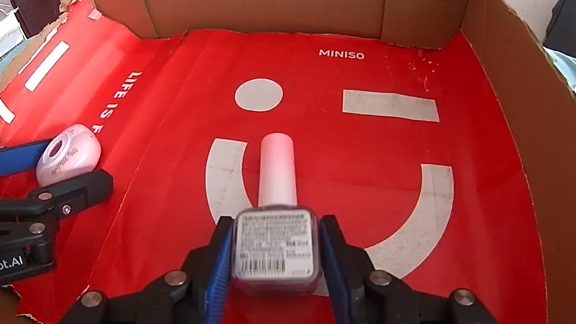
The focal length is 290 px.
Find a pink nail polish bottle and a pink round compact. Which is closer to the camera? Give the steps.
Pink nail polish bottle: at (276, 250), depth ≈ 10.3 cm
Pink round compact: at (72, 154), depth ≈ 14.1 cm
Comparison: 10.3 < 14.1
Answer: pink nail polish bottle
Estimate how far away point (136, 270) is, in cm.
12.1
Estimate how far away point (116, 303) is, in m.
0.07
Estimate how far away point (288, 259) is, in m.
0.10
